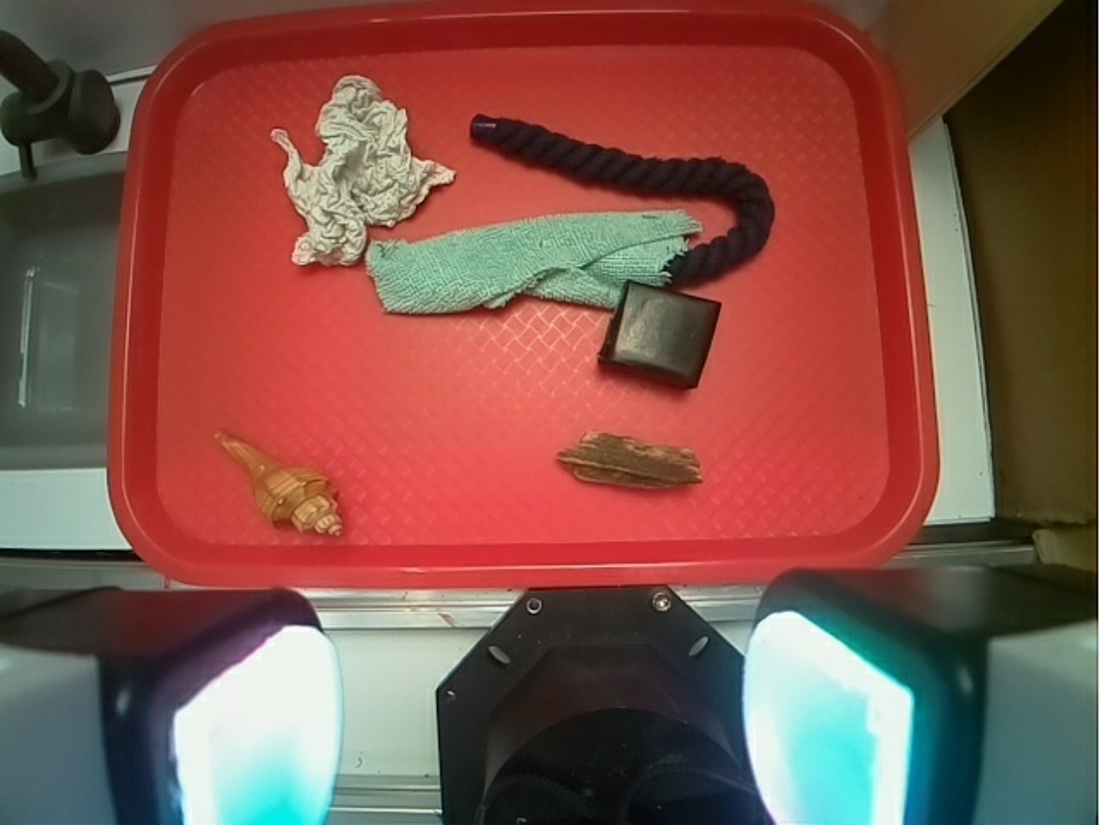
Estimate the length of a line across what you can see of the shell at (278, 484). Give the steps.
Actual size ≈ 2.4 cm
Opposite edges: (265, 515), (286, 466)
Apparent size = √((286 − 265)² + (515 − 466)²) = 53 px
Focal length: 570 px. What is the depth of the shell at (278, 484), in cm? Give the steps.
Depth = focal length × actual size / apparent size = 570 × 2.4 / 53 = 25.8 cm
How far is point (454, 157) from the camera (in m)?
0.282
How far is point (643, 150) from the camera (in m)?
0.280
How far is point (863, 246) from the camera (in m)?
0.276
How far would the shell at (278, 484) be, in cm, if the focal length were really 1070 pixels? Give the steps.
Depth = focal length × actual size / apparent size = 1070 × 2.4 / 53 = 48.5 cm
